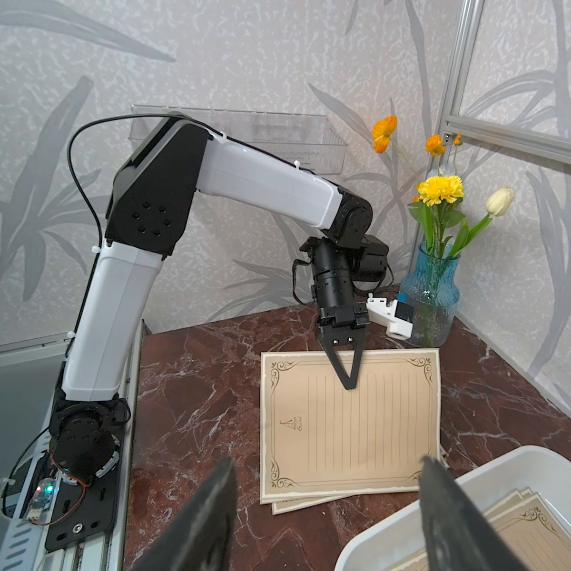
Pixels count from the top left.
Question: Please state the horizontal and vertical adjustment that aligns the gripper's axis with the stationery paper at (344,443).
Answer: right: 23 mm, down: 296 mm

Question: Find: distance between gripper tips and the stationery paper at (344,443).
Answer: roughly 388 mm

